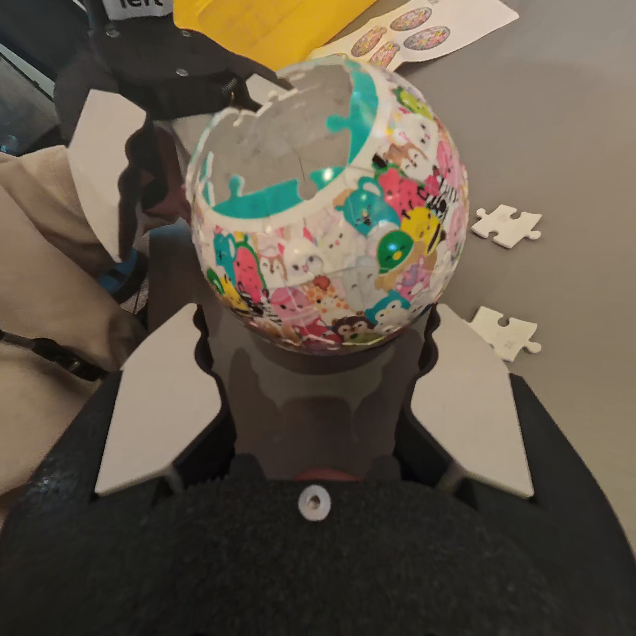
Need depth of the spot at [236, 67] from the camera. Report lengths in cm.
Maybe 16.9 centimeters.

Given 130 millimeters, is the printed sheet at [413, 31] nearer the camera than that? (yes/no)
No.

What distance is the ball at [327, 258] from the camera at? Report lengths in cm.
8.4 centimeters.

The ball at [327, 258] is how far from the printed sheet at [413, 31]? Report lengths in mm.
I get 386 millimeters.

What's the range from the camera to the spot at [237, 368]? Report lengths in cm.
Estimated at 21.3 centimeters.

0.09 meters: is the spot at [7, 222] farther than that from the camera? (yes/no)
Yes.

